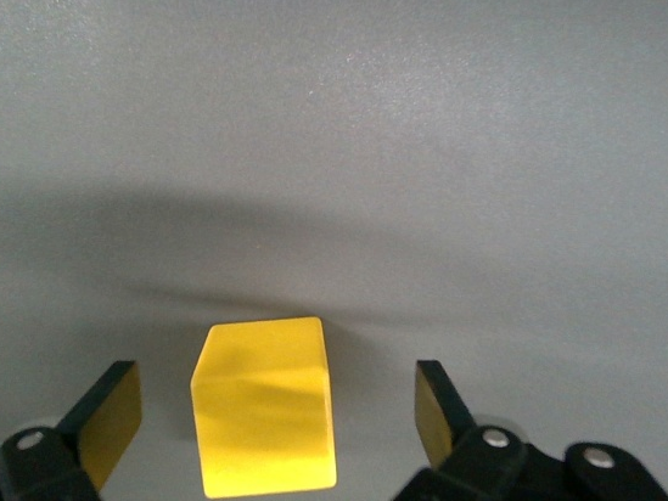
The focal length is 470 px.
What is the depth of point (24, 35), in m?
0.191
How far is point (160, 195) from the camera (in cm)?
20.3
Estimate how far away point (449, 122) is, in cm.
20.3
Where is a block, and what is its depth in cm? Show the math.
Location: (268, 421)
Endpoints: (194, 413), (331, 402)
Span in pixels = √((331 - 194)² + (413 - 402)²) = 137 px
True span ≈ 4.8 cm
Depth = focal length · true span / span in pixels = 470 · 4.8 / 137 = 16.5 cm
